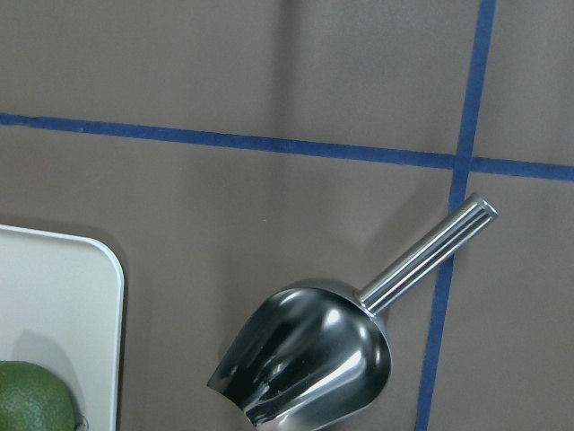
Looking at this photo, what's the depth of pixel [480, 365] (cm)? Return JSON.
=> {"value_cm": 29}
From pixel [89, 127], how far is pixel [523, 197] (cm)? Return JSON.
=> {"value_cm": 32}
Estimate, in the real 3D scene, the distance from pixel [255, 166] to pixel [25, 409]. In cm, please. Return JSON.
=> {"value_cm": 24}
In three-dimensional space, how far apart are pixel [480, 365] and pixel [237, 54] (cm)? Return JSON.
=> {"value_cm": 28}
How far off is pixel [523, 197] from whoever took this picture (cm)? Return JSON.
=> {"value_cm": 28}
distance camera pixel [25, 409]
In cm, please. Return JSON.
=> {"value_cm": 30}
